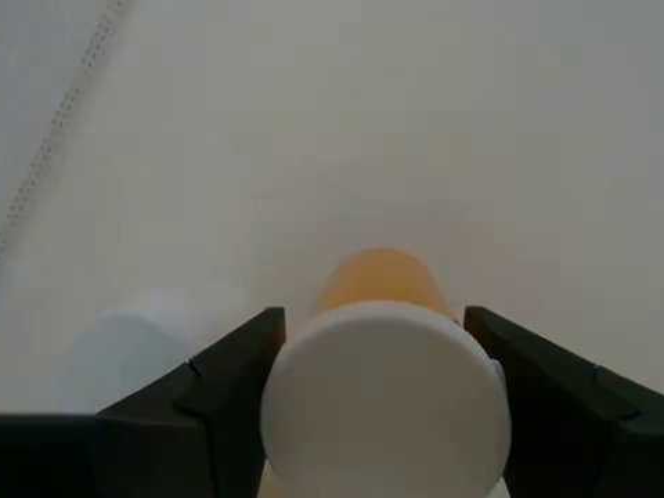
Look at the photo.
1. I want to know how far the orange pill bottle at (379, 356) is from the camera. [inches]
3 in
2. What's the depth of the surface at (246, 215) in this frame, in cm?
18 cm
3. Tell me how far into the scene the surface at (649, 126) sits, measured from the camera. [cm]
17 cm
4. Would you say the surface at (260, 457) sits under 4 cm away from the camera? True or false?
false
